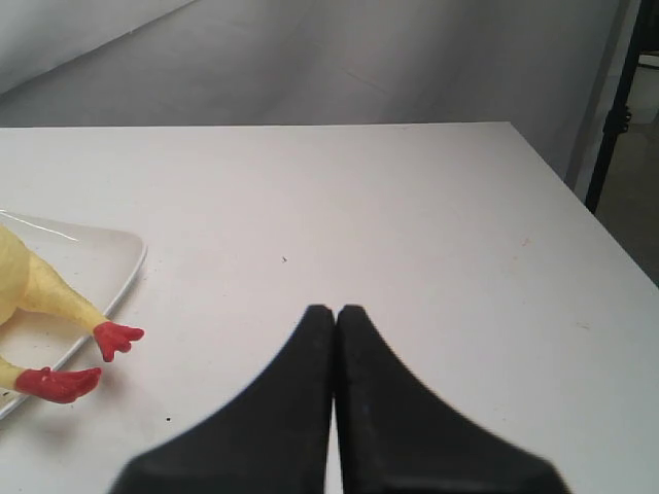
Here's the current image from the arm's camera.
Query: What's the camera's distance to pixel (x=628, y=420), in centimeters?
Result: Its depth is about 30.9 centimeters.
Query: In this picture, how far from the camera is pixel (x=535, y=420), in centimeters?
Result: I'd say 30.8 centimeters.
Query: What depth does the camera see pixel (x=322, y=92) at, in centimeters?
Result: 87.4 centimeters.
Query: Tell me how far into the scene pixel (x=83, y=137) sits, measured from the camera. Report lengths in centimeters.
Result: Its depth is about 63.3 centimeters.
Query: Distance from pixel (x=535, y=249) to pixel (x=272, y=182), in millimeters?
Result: I'd say 271 millimeters.
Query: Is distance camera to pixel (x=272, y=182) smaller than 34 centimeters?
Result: No.
